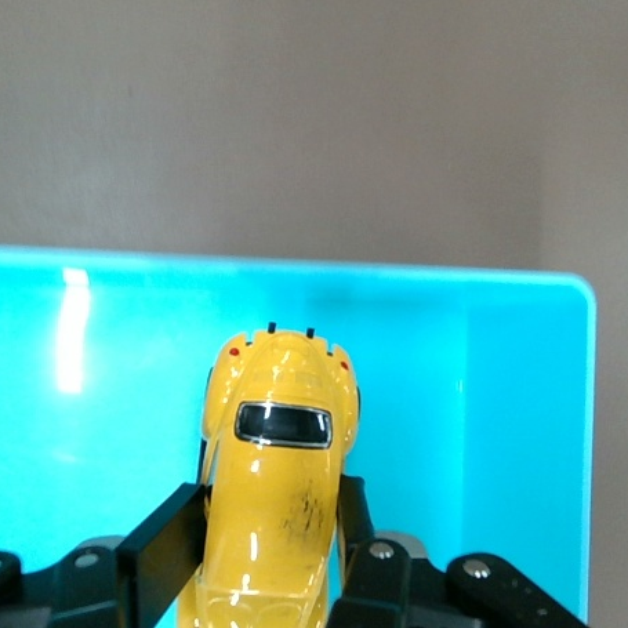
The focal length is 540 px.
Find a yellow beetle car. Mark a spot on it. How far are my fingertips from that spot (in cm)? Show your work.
Where the fingertips would meet: at (266, 506), depth ~ 16.4 cm
Yellow beetle car: at (282, 409), depth ~ 14.5 cm
Ahead = object depth - fingertip depth = 14.5 - 16.4 = -1.9 cm
Right of the fingertips ~ 0.6 cm
Down from the fingertips ~ -3.4 cm
Total distance = sqrt(ahead**2 + right**2 + down**2) = sqrt((-1.9)**2 + 0.6**2 + (-3.4)**2) = 3.9 cm
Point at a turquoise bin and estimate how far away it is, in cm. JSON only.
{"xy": [29, 381], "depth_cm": 28.5}
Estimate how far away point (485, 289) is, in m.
0.25
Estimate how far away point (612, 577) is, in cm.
35.0
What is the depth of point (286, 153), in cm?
31.1
